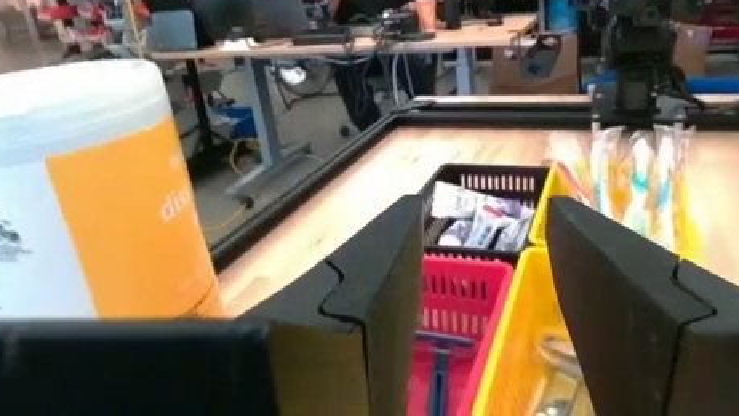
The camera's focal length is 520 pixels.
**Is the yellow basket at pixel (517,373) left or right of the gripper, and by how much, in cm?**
Right by 3.3 centimetres

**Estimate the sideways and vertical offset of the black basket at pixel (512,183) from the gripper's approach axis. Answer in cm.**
Right by 5.8 centimetres, down by 16.3 centimetres

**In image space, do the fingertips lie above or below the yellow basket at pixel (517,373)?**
Above

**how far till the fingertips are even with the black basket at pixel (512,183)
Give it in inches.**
About 14.3 inches

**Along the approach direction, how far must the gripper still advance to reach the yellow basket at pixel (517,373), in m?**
About 0.132 metres

